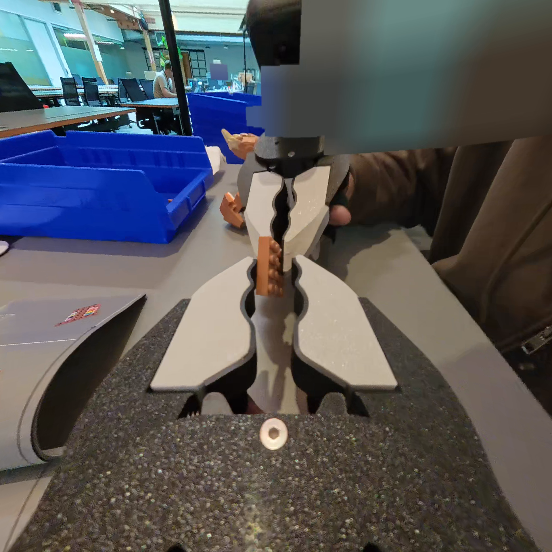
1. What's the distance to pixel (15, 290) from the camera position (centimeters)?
From the lens, pixel (15, 290) is about 24.8 cm away.
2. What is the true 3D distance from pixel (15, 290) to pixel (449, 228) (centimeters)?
The straight-line distance between pixel (15, 290) and pixel (449, 228) is 51.4 cm.
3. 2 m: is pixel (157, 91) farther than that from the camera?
Yes.
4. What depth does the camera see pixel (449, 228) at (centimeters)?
The depth of pixel (449, 228) is 30.2 cm.
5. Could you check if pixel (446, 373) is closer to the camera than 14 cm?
No.
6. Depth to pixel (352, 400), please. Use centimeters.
From the lens, pixel (352, 400) is about 6.3 cm away.
